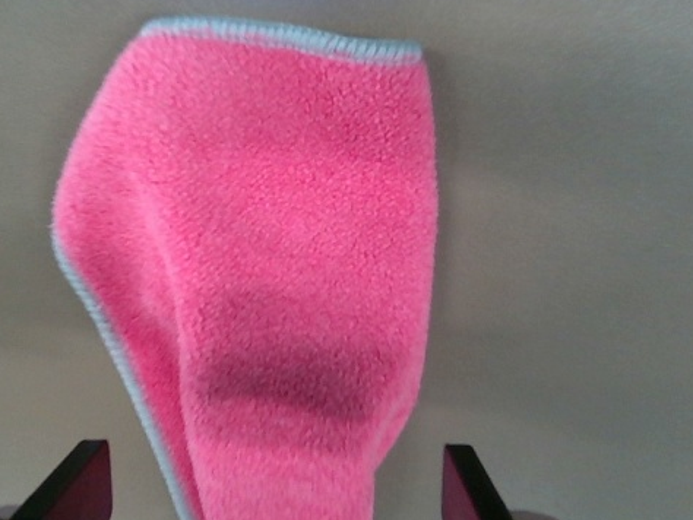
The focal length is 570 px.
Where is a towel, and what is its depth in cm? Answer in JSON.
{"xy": [246, 202], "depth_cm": 16.7}
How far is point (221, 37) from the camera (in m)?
0.152
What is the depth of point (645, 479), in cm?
23.6
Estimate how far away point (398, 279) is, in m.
0.182
